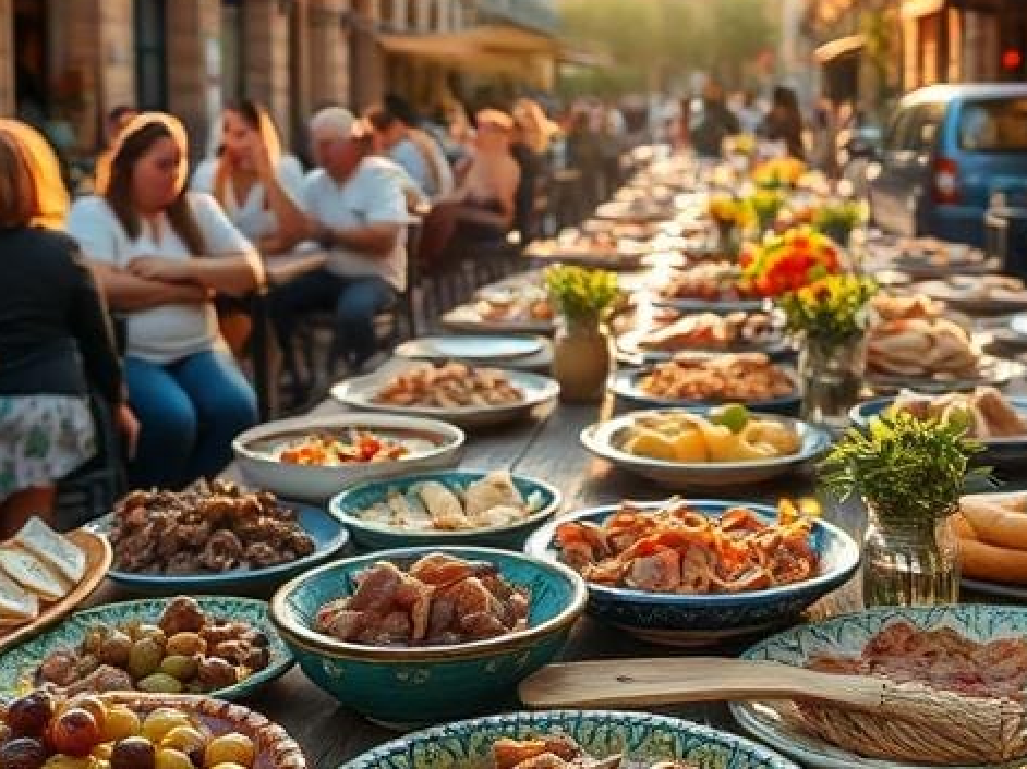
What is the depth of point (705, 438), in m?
3.25
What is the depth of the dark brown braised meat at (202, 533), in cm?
259.6
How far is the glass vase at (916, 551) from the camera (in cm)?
232.2
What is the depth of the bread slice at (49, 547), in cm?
247.7
